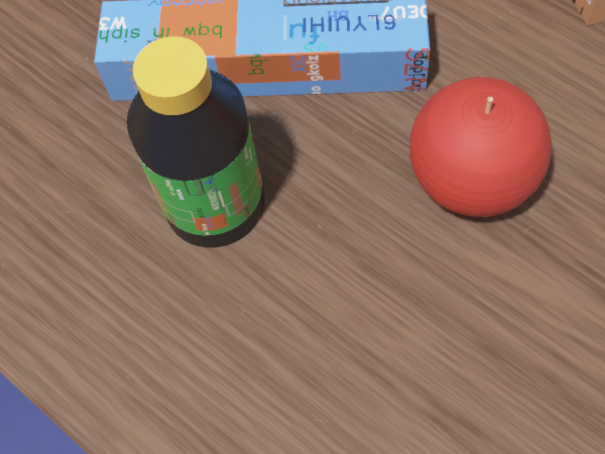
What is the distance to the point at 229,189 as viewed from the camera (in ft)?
1.313

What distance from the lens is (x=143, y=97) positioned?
0.354 metres

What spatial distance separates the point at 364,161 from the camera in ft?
1.516

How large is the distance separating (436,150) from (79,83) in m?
0.216

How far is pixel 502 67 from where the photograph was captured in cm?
48.3

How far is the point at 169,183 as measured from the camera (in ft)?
1.270

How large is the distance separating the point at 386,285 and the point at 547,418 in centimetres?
9.7

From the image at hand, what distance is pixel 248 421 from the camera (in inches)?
15.98

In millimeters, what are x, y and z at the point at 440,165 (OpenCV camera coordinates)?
(64, -28, 403)

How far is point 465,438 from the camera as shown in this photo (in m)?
0.396

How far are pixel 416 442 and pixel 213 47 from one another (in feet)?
0.732

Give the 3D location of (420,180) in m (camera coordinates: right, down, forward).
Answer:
(0.057, -0.023, 0.421)

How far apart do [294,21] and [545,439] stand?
0.243 m

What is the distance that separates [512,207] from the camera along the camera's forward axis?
416mm

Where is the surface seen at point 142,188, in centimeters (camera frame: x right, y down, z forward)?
(-8.5, -2.1, 46.4)

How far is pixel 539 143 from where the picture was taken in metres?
0.400
